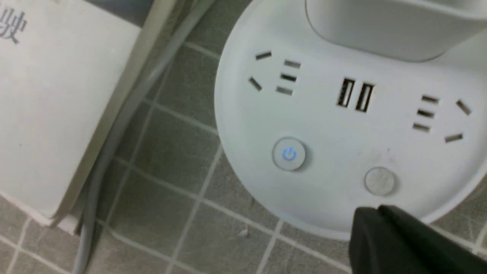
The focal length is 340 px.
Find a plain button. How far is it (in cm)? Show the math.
Pixel: (380, 181)
Edge pixels: (366, 174), (394, 188)
Size in pixels = sqrt((394 - 366)**2 + (188 - 174)**2) = 31 px
Real size ~ 1.4 cm
Depth = focal length * real size / size in pixels = 340 * 1.4 / 31 = 15.4 cm
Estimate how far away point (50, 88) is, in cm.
17.3
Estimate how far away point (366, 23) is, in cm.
12.8
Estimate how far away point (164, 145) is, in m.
0.201
